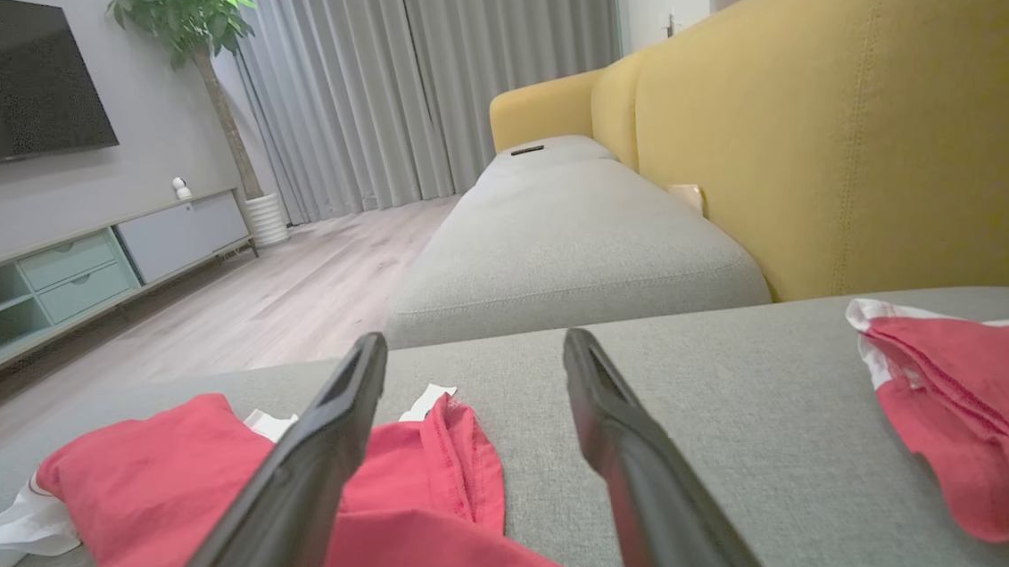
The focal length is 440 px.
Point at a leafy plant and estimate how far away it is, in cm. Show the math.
Location: (185, 3)
Endpoints: (110, 10), (238, 10)
Span in the image = 238 − 110 = 128 px
Actual span ≈ 73.8 cm
Depth = focal length × actual span / span in the image = 440 × 73.8 / 128 = 253.7 cm
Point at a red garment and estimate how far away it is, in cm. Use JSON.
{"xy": [149, 477], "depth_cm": 25.4}
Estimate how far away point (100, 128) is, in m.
2.353
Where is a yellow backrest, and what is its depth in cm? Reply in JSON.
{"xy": [835, 102], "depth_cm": 44.7}
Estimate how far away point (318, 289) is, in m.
2.059
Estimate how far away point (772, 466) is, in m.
0.221
